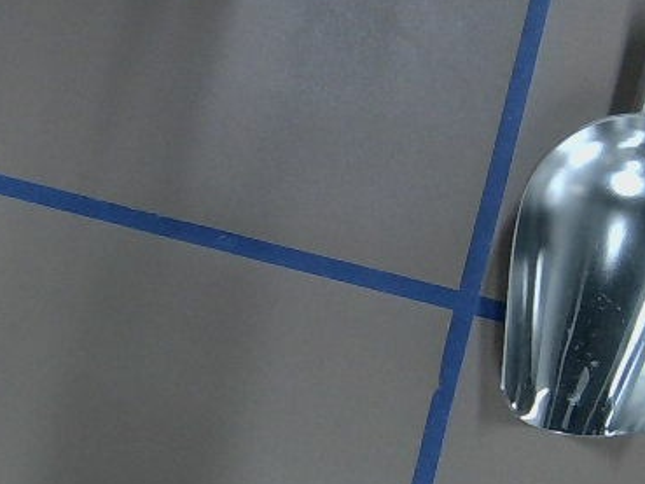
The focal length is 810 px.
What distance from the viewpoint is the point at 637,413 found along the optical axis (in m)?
0.372

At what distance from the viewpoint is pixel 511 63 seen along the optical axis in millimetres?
419

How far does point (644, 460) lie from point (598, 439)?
0.075 ft

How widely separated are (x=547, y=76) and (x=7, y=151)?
0.891 ft

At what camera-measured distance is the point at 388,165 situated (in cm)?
40.7

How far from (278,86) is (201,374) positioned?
0.149 meters

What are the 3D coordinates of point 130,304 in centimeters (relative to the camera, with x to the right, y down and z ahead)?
(-9.4, 3.1, 38.9)

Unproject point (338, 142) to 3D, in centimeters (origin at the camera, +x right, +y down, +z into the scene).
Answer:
(0.7, -4.9, 40.7)

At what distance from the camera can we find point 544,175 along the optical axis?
0.376 metres

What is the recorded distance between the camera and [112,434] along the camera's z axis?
380 millimetres

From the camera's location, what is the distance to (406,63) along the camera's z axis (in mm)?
415

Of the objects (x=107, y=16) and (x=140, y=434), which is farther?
(x=107, y=16)

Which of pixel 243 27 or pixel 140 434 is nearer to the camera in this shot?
pixel 140 434

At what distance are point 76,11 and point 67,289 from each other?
5.62 inches

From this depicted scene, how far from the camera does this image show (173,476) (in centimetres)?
37.9

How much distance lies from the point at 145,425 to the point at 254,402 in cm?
5.4

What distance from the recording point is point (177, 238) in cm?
39.5

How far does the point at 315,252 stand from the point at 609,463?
0.170 metres

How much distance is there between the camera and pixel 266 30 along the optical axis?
16.25 inches

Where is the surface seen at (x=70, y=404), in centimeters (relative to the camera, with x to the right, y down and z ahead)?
(-12.2, 7.9, 38.0)

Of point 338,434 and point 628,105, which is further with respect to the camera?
point 628,105
